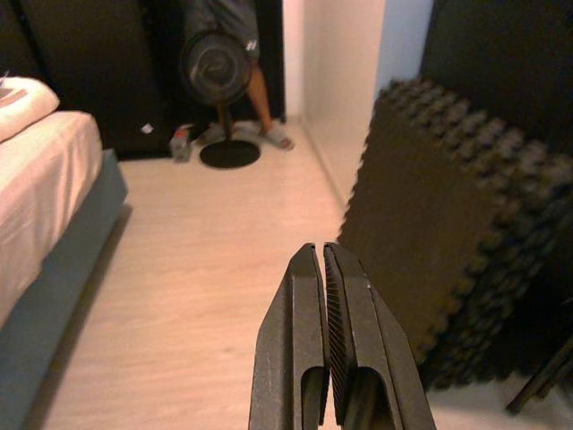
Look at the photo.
the spot at pixel (398, 53) distance from lens: 37.5 in
lens-to-spot at pixel (65, 203) distance: 38.7 in
closer: the spot at pixel (499, 319) or the spot at pixel (475, 179): the spot at pixel (475, 179)
Euclidean the spot at pixel (475, 179)–the spot at pixel (65, 203): 39.0 in
the spot at pixel (493, 229) camera distance: 22.9 in
farther target (the spot at pixel (377, 315), the spot at pixel (52, 191)): the spot at pixel (52, 191)
